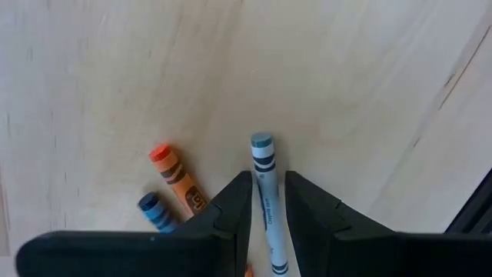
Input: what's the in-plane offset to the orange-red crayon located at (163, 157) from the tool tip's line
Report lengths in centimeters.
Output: Left 4.2 cm and up 1.8 cm
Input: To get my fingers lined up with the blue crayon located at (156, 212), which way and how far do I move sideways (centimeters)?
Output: Left 4.7 cm
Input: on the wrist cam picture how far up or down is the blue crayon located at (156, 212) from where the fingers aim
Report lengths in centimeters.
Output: Down 0.7 cm
